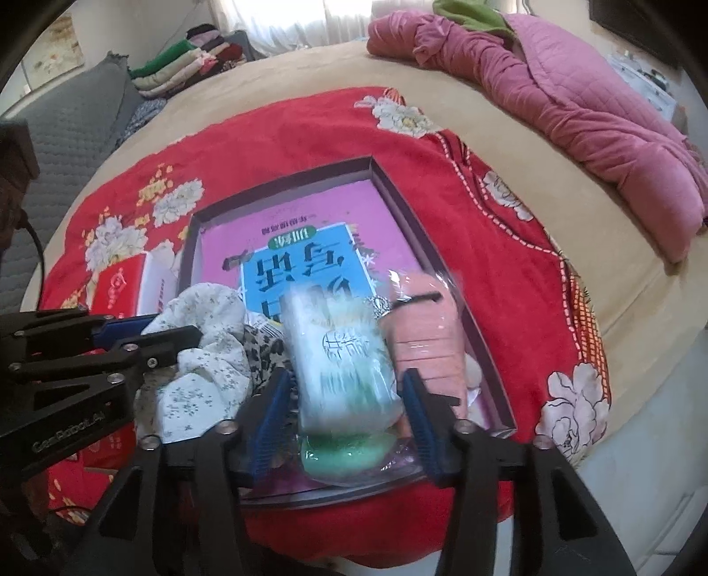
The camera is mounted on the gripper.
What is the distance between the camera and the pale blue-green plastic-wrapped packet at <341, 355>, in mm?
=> about 131 millimeters
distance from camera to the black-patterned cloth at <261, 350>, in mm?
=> about 147 millimeters
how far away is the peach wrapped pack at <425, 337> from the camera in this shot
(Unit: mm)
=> about 143 millimeters
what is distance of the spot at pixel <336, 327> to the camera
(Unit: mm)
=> about 141 millimeters
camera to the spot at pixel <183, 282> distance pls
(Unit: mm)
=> about 232 millimeters
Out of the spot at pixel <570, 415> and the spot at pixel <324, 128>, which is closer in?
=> the spot at pixel <570, 415>
